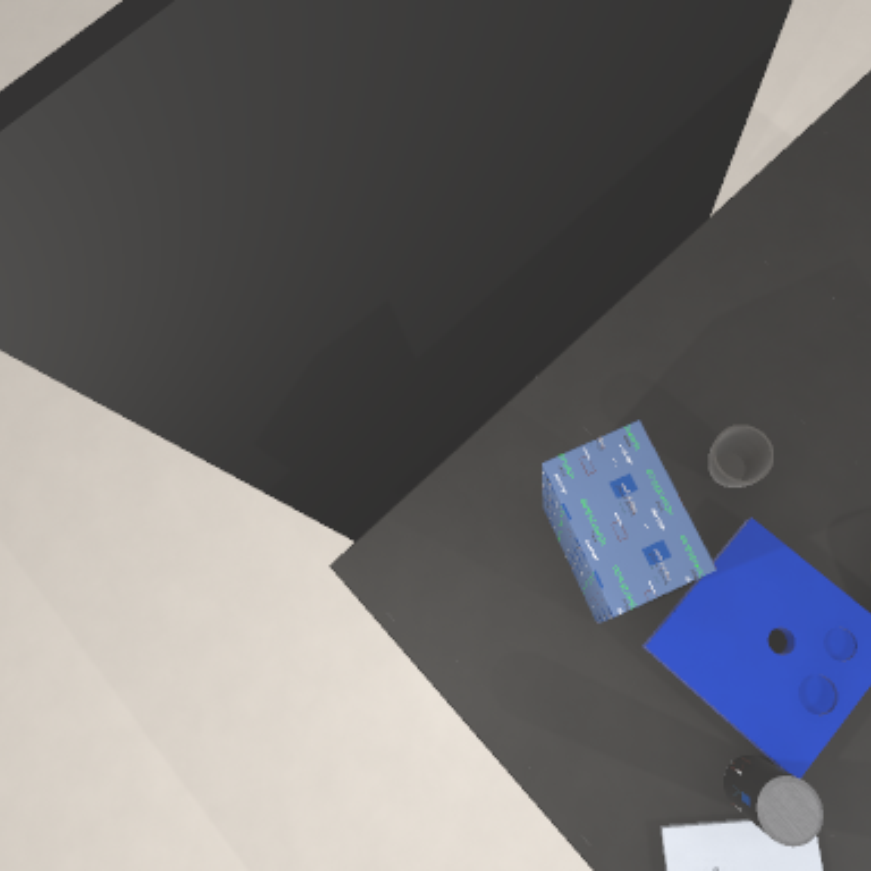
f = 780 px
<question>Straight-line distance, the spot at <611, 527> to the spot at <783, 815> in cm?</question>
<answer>27.4 centimetres</answer>
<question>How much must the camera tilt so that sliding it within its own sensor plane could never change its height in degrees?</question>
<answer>17°</answer>
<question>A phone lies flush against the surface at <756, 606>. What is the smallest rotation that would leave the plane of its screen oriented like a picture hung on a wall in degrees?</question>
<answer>90°</answer>
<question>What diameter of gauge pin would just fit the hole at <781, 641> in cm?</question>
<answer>2.6 centimetres</answer>
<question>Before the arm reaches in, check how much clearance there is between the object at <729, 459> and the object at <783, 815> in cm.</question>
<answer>25.9 centimetres</answer>
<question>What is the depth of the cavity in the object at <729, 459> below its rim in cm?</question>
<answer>6.5 centimetres</answer>
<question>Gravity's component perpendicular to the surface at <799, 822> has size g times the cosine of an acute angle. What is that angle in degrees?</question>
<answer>0°</answer>
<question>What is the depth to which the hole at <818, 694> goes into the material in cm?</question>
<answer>1.0 centimetres</answer>
